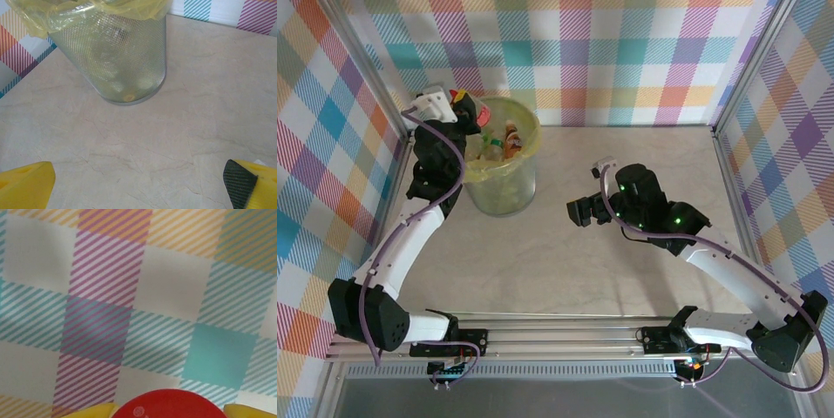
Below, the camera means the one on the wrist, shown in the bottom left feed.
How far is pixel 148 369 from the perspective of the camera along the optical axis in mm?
474

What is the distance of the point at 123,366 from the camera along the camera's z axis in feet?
1.563

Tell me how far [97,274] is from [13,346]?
0.162 metres

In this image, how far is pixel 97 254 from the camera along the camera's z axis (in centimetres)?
42.3

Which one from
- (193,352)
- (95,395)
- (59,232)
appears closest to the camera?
(59,232)

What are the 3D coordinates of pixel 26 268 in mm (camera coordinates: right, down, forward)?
(-144, -58, 439)

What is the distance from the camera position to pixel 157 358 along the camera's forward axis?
0.467 metres

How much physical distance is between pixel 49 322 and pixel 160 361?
16.1 cm

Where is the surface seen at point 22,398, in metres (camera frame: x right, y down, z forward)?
(-0.170, 0.124, 0.509)

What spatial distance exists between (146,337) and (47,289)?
0.147 metres

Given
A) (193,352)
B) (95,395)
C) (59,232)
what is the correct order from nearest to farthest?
(59,232)
(193,352)
(95,395)

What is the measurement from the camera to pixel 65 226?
416 millimetres

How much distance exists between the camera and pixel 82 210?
0.406 metres

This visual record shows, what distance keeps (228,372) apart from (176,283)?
0.150 meters

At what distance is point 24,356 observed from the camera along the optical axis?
485 mm

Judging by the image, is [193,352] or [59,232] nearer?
[59,232]

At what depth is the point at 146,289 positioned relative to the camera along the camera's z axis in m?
0.433

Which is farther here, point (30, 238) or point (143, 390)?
point (143, 390)

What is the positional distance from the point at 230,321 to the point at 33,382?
0.294m

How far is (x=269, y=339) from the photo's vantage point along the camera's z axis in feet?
1.450

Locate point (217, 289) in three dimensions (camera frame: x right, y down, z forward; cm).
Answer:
(10.4, -3.2, 42.4)

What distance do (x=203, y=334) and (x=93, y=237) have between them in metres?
0.193

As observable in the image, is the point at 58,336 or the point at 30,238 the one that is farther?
the point at 58,336
